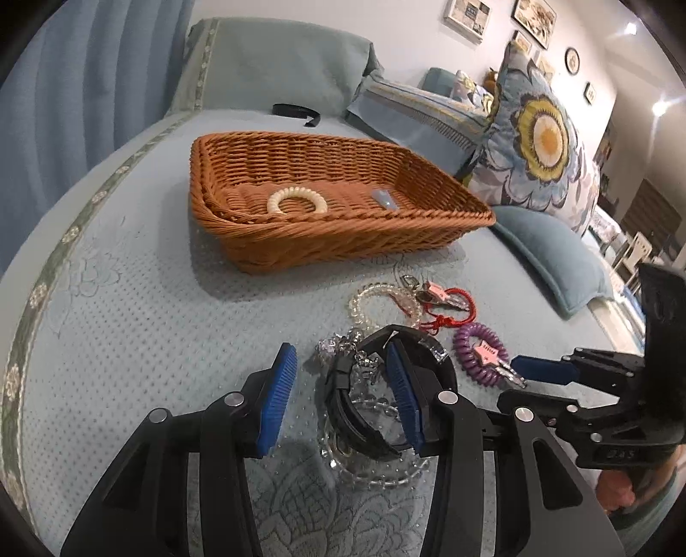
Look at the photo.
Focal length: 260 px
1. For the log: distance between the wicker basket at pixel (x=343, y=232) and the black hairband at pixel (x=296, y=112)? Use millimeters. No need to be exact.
Around 897 millimeters.
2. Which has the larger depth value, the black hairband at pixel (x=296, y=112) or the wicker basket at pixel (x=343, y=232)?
The black hairband.
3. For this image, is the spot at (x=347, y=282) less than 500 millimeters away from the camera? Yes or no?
Yes.
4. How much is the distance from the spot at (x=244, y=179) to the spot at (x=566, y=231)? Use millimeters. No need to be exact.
Around 563 millimeters.
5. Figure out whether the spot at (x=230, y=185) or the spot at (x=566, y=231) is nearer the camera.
The spot at (x=230, y=185).
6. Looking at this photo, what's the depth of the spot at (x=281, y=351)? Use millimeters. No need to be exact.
Around 112 millimeters.
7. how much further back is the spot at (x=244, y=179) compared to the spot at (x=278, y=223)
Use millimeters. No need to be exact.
Around 129 millimeters.
